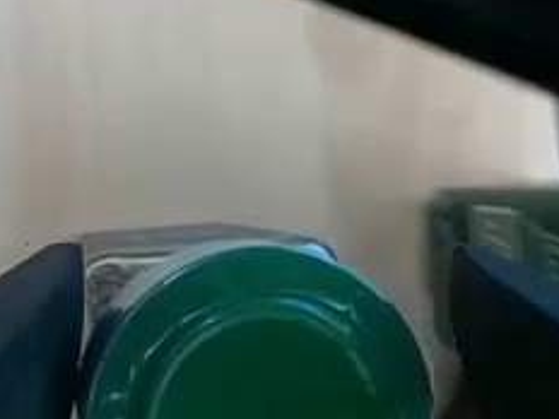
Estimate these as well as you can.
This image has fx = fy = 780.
### The spot at pixel (x=259, y=244) is it farther from camera than the spot at pixel (x=136, y=237)?
no

### distance from camera to the spot at pixel (x=201, y=39)? No need to be exact.
20 centimeters

### How far would I have to move to get from the spot at pixel (x=507, y=116) to the spot at pixel (x=321, y=20) in a straight line? No need to be exact.
6 centimeters

### Depth check: which is nearer the camera, the spot at pixel (x=201, y=290) or the spot at pixel (x=220, y=172)?
the spot at pixel (x=201, y=290)

### Estimate how far from the lens the spot at pixel (x=321, y=20) is. No need to be exact.
21 centimeters

### Can you tell how far the spot at pixel (x=507, y=116) is from the camera? No need to be exact.
23 centimeters

